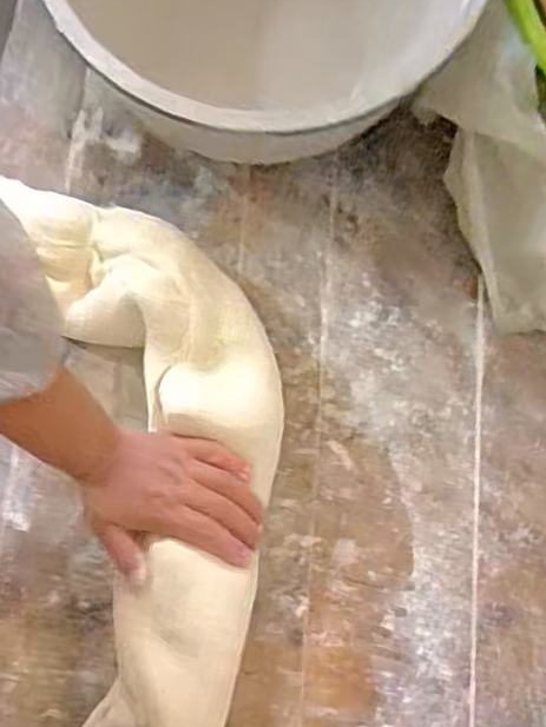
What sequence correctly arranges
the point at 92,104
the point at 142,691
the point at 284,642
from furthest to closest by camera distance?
the point at 92,104 > the point at 284,642 > the point at 142,691

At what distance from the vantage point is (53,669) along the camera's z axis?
47.6 cm

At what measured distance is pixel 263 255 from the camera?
2.101ft

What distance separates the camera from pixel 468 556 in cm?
54.0

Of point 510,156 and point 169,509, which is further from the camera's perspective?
point 510,156

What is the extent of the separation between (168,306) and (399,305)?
216 millimetres

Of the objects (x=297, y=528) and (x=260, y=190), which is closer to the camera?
(x=297, y=528)

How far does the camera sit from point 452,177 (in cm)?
63.5

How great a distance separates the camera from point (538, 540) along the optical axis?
55.0cm

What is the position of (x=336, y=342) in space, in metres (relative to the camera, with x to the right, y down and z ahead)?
(0.053, -0.012, 0.609)

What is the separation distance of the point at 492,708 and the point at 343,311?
354 millimetres

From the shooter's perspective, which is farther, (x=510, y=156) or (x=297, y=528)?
(x=510, y=156)

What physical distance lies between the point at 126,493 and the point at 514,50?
46.3 centimetres

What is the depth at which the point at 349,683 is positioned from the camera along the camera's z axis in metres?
0.490

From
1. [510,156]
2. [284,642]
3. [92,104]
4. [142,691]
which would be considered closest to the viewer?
[142,691]

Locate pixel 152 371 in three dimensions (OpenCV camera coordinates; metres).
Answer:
(-0.099, 0.011, 0.532)

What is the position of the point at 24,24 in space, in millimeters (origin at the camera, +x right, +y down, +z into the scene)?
(-245, -318, 691)

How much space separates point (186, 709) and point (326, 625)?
13.5 cm

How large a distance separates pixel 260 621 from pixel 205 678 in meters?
0.079

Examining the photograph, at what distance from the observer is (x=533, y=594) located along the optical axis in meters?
0.533

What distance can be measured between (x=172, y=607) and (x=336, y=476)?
0.184 metres

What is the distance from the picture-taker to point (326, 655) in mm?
497

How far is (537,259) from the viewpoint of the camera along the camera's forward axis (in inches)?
24.35
